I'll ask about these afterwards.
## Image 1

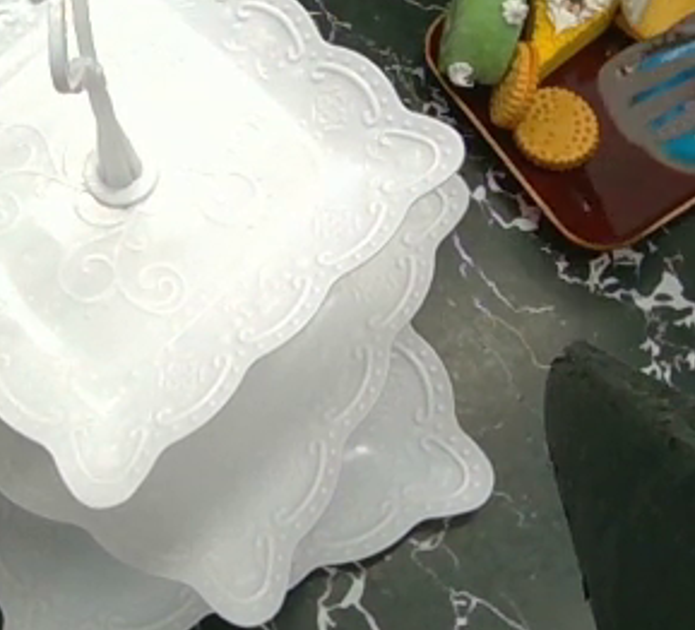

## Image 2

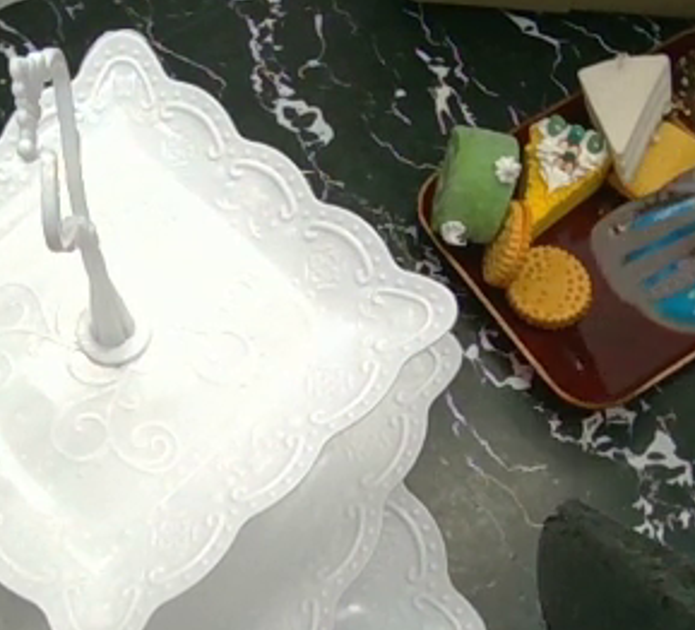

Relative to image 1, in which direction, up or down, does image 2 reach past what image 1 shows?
Up

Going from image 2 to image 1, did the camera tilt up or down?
Down

